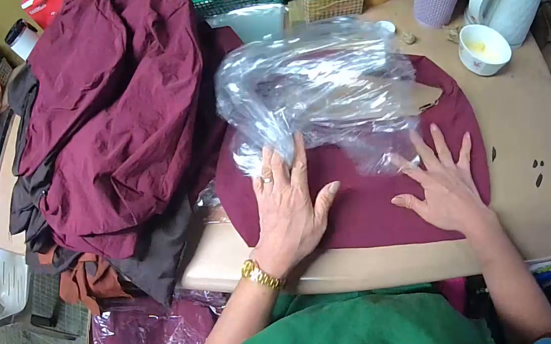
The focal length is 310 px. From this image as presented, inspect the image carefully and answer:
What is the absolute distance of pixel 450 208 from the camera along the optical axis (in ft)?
1.199

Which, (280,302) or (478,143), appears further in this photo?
(280,302)

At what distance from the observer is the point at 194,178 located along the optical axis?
0.455 m

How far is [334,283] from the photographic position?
433 mm

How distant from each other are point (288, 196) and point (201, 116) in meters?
0.193

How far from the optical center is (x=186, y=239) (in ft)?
1.411

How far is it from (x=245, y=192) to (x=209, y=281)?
0.151 metres

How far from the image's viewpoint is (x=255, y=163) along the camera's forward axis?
1.341ft

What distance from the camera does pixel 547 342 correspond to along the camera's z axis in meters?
0.202

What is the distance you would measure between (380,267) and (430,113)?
0.250m

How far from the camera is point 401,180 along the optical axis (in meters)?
0.418

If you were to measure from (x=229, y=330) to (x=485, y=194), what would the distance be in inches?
15.86

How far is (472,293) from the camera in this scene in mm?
523

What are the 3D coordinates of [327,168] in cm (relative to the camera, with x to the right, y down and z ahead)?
(7.6, -0.6, 45.2)

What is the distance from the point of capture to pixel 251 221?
0.407 meters

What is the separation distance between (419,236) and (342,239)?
0.109 m

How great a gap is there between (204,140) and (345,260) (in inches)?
10.80

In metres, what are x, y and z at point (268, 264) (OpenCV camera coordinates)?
(-0.010, 0.107, 0.352)

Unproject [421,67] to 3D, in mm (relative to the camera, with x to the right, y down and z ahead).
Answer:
(234, -174, 446)
